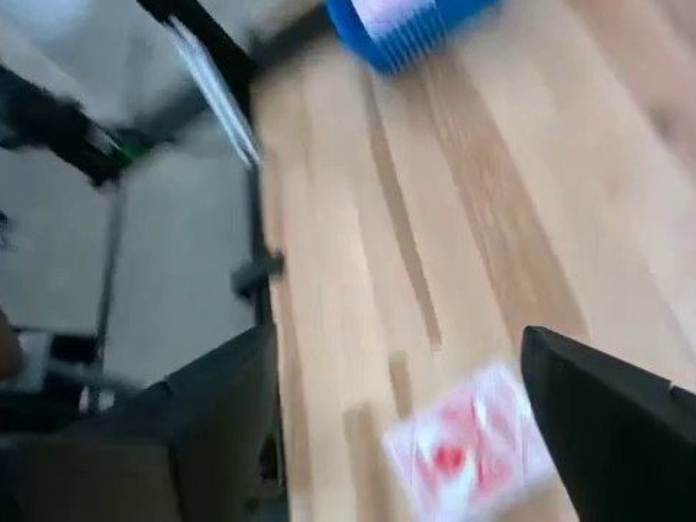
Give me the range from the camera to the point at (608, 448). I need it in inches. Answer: It's roughly 2.9in from the lens.
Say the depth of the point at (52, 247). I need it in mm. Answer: It's roughly 2515mm from the lens.
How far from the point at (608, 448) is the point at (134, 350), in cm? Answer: 182.7cm or so.
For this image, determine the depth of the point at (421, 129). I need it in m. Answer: Approximately 0.423m.
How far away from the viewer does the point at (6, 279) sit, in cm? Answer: I'd say 263.8cm.
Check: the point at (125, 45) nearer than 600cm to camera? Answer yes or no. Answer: yes
